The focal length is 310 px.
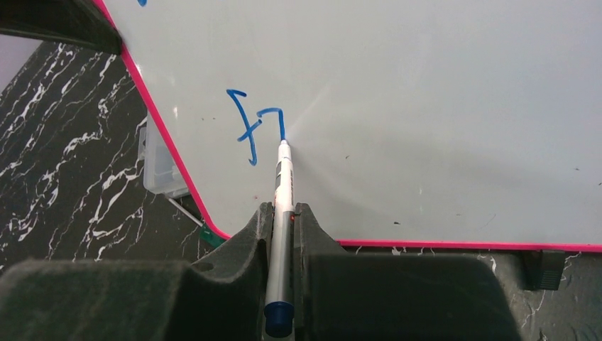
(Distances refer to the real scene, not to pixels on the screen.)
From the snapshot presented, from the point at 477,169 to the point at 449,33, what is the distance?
0.281 ft

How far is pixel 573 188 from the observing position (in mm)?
180

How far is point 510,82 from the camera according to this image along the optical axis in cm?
15.2

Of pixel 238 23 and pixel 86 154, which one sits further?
pixel 86 154

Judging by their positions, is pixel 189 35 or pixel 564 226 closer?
pixel 189 35

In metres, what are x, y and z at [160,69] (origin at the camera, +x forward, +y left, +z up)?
(0.190, 0.087, 0.064)

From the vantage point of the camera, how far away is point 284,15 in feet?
0.516

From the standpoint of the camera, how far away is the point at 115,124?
42.1 centimetres

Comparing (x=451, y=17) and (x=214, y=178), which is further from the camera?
(x=214, y=178)

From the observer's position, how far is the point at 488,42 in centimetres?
14.4

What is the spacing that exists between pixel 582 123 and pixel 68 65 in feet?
2.157

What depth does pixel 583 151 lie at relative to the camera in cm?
16.6

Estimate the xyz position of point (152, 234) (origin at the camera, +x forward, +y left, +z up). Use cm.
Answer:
(33.7, 16.4, -6.6)

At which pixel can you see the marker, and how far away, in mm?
[283, 178], 164 mm

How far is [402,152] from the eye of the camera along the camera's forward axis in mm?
192

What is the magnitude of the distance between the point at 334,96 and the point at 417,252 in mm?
154

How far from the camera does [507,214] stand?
20.3cm

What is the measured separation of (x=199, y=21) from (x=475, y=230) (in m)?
0.224
